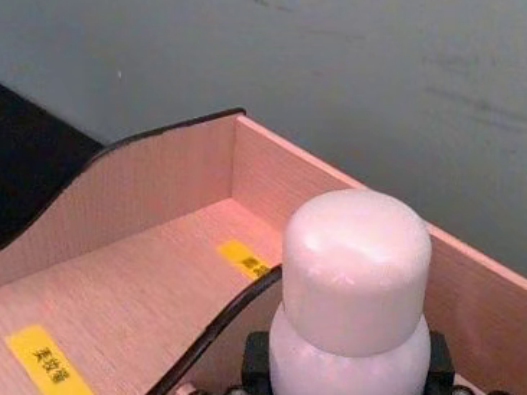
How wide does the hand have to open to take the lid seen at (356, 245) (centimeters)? 3
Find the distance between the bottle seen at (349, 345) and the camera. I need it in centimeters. 13
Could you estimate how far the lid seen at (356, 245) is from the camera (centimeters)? 12
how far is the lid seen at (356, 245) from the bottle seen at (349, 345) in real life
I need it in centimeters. 2
